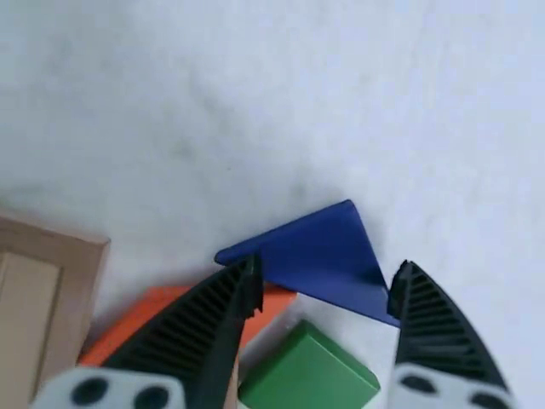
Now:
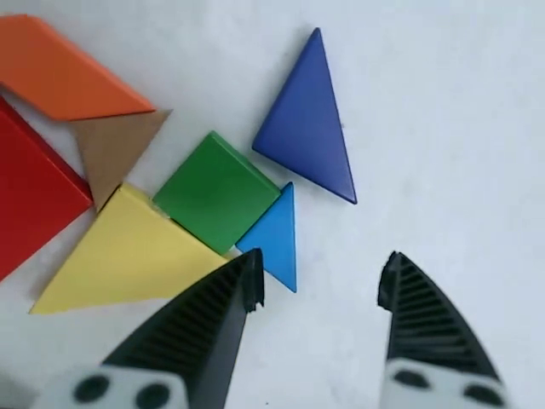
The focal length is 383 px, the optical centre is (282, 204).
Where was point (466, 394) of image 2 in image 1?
on the gripper
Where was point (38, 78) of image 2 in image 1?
hidden
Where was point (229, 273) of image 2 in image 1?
on the gripper
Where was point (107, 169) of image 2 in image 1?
out of view
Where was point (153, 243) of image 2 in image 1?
out of view
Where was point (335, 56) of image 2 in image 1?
hidden
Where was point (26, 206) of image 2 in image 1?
out of view
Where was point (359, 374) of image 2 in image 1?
out of view
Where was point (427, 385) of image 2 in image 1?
on the gripper
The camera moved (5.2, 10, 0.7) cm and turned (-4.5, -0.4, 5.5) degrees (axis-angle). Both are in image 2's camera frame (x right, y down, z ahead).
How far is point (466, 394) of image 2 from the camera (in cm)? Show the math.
Same point in image 1: it moves with the camera, so can't triangulate
Depth ≈ 7.2 cm
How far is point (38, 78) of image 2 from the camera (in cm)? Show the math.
Same point in image 1: hidden, so can't triangulate
Depth ≈ 13.2 cm
